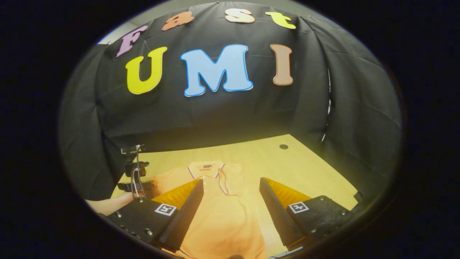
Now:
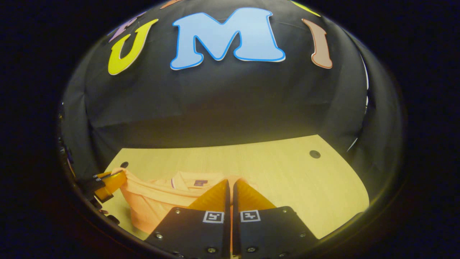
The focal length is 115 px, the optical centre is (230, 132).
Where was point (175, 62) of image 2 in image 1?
[187, 91]
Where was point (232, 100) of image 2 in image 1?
[223, 115]
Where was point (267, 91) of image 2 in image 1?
[244, 108]
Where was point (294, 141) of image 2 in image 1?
[269, 139]
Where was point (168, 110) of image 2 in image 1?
[183, 122]
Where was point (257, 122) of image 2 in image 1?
[240, 128]
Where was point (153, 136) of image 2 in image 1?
[170, 140]
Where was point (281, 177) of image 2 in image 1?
[257, 160]
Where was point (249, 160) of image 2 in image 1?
[236, 152]
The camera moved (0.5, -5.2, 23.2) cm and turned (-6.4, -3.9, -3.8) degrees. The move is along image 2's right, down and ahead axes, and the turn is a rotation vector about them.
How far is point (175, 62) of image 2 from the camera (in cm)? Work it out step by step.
Same point in image 1: (187, 91)
Lens distortion: too large to triangulate
Estimated depth ~ 26.4 cm
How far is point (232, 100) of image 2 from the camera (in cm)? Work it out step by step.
Same point in image 1: (223, 115)
Lens distortion: too large to triangulate
Estimated depth ~ 35.1 cm
